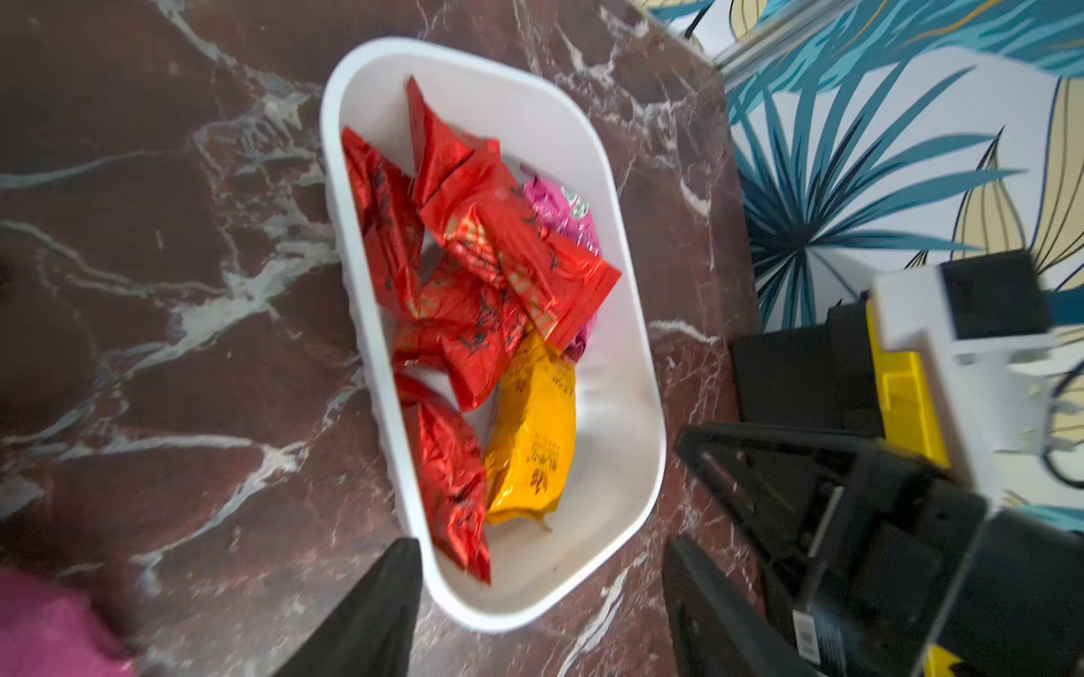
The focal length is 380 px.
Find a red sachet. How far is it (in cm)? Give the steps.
Position in the image: (389, 221)
Edges: (374, 148), (410, 317)
Size in pixels = √((410 − 374)² + (317 − 148)²) = 173 px
Physical size ≈ 7.9 cm
Depth = focal length × physical size / size in pixels = 380 × 7.9 / 173 = 17.4 cm
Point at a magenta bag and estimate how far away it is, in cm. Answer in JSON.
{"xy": [562, 210], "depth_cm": 22.1}
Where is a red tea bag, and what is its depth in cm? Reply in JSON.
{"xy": [464, 334], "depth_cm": 19.3}
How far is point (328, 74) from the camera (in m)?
0.20
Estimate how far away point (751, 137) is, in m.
0.57
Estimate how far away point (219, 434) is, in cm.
16.0
